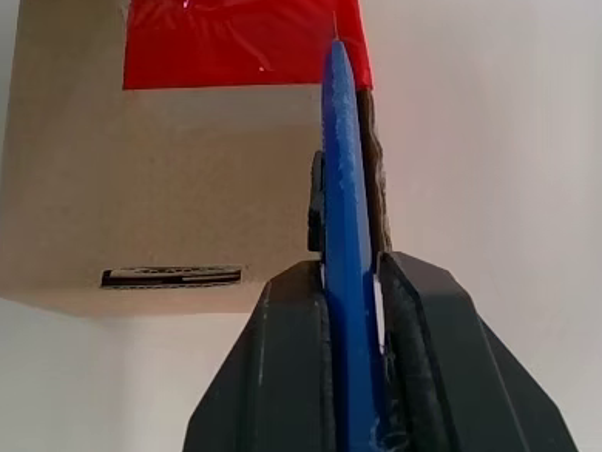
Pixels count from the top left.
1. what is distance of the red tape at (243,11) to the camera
15.6 centimeters
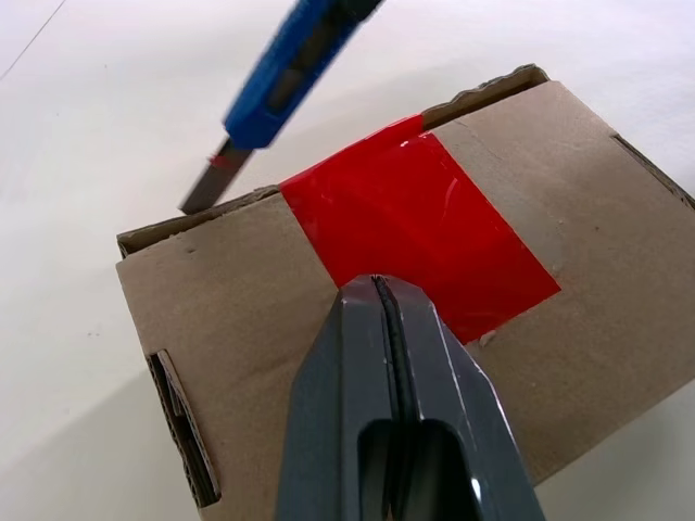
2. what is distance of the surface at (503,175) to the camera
12.0 centimeters
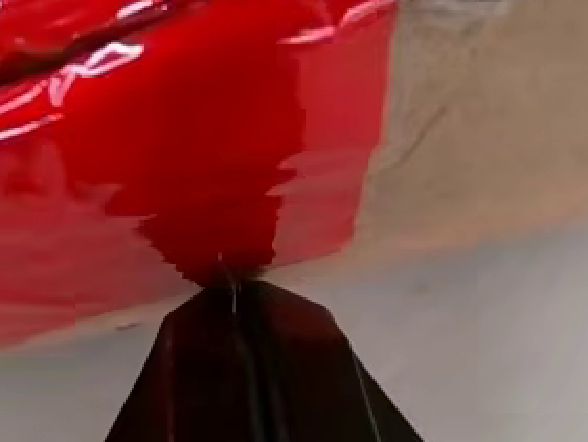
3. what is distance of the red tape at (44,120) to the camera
5.5 centimeters
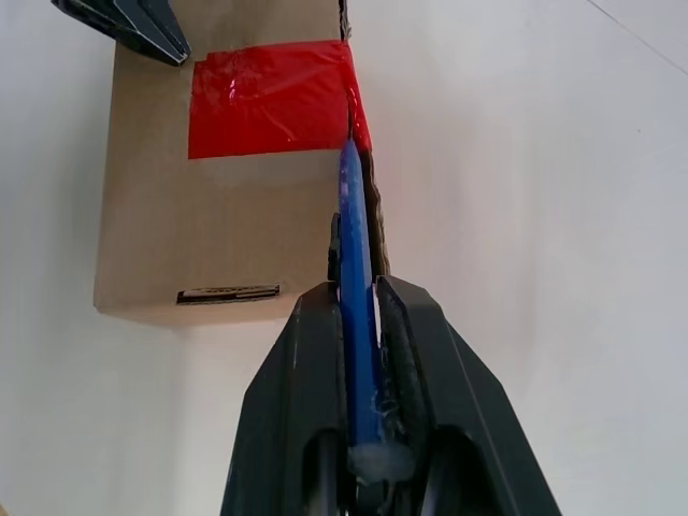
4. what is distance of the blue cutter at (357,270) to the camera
8.4 centimeters
